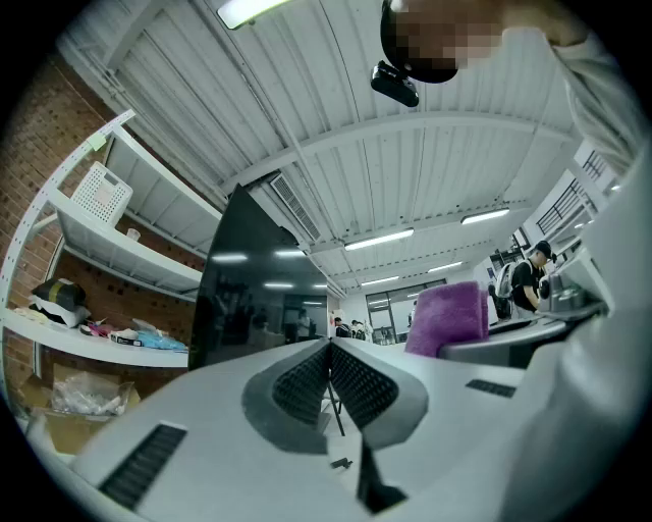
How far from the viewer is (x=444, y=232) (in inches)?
118.33

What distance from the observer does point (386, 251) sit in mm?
3618

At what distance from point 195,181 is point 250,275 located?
1.551 meters

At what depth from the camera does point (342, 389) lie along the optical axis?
0.266 feet

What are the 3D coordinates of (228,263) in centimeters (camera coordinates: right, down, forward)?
(-31.6, 0.2, 45.7)

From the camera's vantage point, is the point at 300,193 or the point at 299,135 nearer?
the point at 299,135

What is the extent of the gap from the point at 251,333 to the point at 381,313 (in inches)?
181.51

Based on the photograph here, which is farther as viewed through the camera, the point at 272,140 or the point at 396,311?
the point at 396,311

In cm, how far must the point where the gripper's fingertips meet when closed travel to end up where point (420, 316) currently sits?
7.8

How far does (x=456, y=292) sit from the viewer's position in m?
0.103

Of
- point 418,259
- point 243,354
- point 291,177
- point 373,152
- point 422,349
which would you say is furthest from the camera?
point 418,259

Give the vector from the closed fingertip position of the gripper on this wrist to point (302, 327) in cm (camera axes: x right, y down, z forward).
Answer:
(-15.2, 34.9, 79.5)

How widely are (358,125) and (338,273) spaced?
380.2 centimetres

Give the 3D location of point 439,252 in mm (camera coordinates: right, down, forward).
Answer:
(3321, -306, 3880)

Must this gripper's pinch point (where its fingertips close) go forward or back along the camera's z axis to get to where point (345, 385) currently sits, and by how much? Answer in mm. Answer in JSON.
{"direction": "back", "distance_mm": 31}

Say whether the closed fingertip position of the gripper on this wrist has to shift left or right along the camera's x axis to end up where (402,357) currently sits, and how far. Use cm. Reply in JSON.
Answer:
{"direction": "right", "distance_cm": 3.2}

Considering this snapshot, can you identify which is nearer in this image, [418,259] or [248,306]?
[248,306]

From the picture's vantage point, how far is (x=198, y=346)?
0.307 meters

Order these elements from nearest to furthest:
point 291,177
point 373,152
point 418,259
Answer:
point 373,152 → point 291,177 → point 418,259

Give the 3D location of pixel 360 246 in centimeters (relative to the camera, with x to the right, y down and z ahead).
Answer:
(59.3, -28.4, 258.1)

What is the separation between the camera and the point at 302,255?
3.456ft

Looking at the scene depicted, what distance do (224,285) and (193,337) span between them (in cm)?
17.9

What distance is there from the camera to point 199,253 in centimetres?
119.1

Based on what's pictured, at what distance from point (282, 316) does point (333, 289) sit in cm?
368.0

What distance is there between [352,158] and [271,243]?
1.505 m

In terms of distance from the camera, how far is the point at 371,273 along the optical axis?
432.9 centimetres

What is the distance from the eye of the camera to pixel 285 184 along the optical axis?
1.569m
